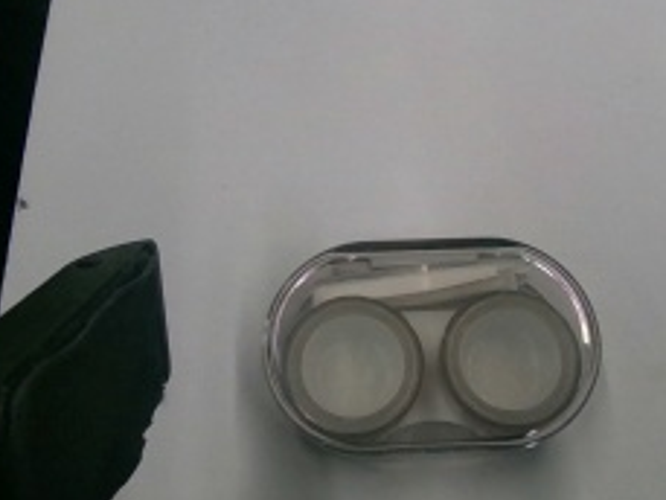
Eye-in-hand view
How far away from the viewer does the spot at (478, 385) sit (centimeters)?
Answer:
Roughly 12 cm.
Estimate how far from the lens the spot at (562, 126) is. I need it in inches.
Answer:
Somewhere near 6 in.
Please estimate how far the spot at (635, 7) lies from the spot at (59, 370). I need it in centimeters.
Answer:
Just about 17 cm.
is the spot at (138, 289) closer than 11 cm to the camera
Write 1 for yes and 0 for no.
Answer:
1
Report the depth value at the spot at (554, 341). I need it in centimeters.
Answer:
Roughly 12 cm.
